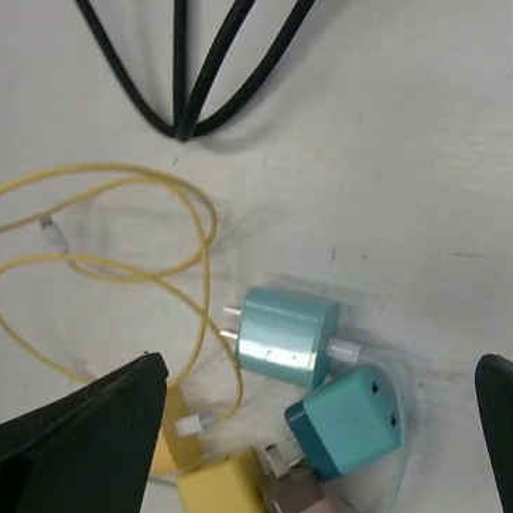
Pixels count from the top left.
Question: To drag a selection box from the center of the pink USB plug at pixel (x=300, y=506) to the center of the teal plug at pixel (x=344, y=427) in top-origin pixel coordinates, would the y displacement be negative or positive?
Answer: negative

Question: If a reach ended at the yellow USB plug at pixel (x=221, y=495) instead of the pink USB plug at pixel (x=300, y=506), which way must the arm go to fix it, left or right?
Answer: right

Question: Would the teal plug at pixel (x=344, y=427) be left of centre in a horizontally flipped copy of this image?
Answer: yes

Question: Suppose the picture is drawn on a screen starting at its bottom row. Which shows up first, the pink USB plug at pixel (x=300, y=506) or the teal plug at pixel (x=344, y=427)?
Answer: the pink USB plug

